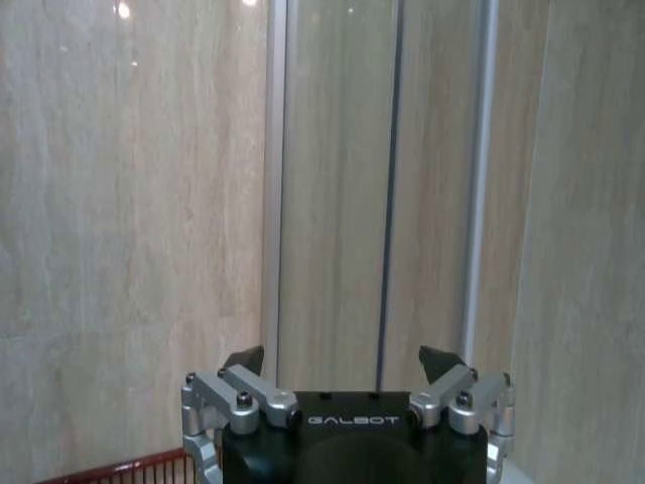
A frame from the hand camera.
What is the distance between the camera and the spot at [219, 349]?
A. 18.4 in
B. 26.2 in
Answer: B
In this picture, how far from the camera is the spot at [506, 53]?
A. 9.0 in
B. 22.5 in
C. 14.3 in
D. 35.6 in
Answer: D
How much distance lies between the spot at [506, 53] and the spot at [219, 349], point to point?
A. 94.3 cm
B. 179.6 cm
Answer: A
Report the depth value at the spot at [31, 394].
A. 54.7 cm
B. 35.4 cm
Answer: A
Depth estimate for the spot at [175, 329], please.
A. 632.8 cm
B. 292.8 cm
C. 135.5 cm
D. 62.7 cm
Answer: D
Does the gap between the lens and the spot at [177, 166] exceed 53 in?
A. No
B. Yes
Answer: A
